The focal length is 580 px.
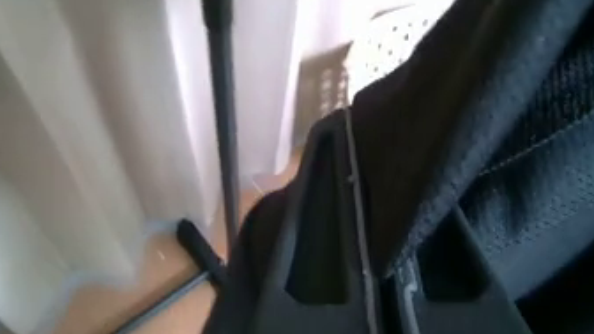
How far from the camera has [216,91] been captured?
1.867ft

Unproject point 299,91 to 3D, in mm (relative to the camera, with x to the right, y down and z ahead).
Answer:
(5, -143, 1076)

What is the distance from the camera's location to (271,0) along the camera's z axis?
812mm

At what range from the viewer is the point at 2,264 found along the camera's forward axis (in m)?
0.880

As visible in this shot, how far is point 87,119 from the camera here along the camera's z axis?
0.767 m

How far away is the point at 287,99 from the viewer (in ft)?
3.409

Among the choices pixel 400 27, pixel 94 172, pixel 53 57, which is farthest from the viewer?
pixel 400 27

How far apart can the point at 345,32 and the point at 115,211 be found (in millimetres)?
499

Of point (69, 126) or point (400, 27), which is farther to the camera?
point (400, 27)

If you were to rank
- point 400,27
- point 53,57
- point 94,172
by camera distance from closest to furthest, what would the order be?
point 53,57, point 94,172, point 400,27

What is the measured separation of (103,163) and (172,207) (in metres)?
0.260

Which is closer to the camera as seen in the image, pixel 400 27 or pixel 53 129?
pixel 53 129

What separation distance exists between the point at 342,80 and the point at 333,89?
2.5 cm

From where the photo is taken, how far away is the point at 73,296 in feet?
3.659

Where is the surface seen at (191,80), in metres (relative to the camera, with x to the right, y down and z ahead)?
(-0.149, -0.124, 0.820)

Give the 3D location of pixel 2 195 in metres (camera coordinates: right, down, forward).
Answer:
(-0.404, 0.038, 0.798)

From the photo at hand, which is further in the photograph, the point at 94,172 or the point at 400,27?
the point at 400,27

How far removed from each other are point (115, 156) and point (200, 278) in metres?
0.361

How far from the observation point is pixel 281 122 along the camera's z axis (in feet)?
3.601

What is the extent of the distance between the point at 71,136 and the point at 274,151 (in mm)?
484

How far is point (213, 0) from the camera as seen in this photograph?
18.27 inches

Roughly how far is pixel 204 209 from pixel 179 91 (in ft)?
1.238

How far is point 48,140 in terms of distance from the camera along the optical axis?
0.701 m
